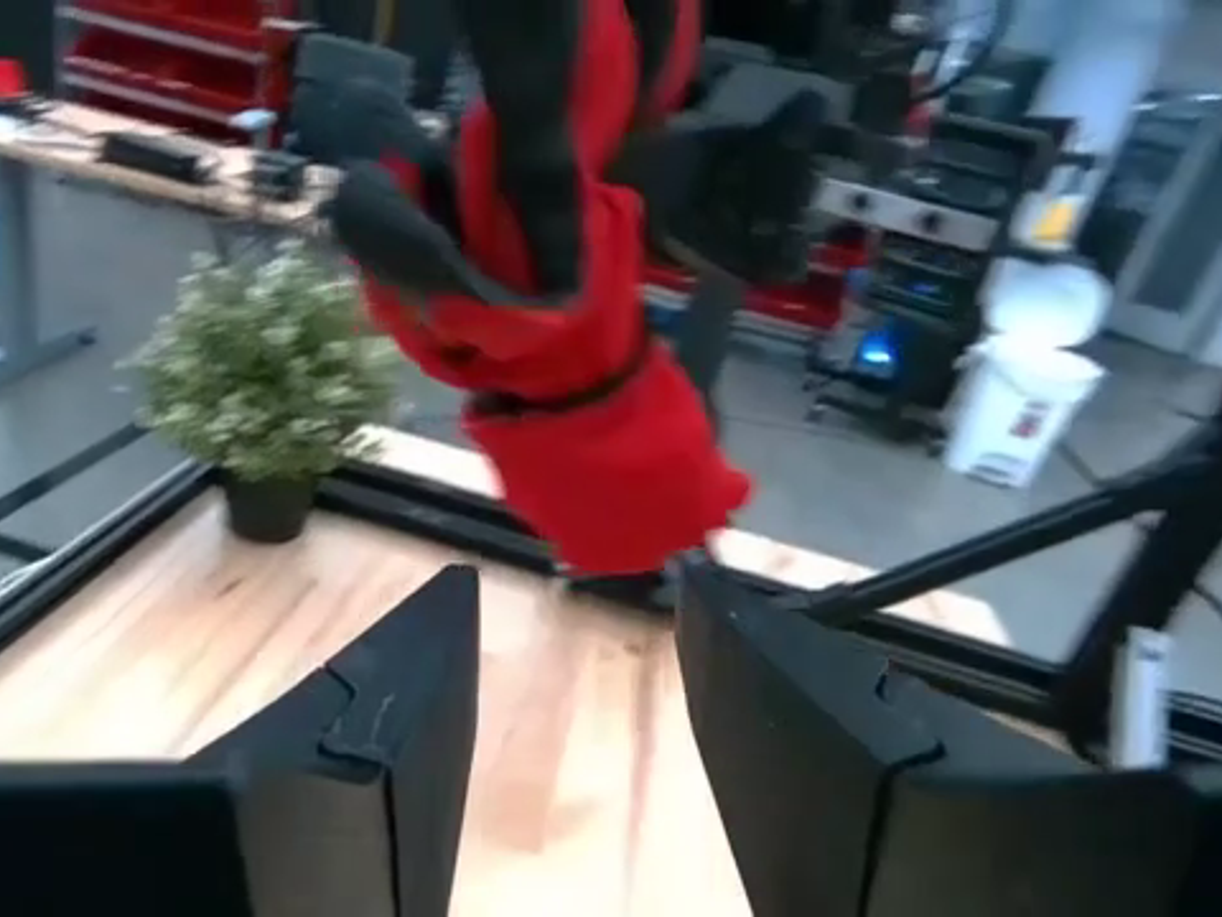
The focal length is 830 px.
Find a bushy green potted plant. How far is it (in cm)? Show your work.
Pixel: (260, 365)
Edges: (177, 308), (356, 455)
Apparent size = sqrt((356 - 177)^2 + (455 - 308)^2) = 232 px
Physical size ≈ 15.9 cm
Depth = focal length * physical size / apparent size = 830 * 15.9 / 232 = 56.9 cm
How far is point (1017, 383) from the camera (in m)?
3.45
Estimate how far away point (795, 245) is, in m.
0.24
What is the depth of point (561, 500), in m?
0.25
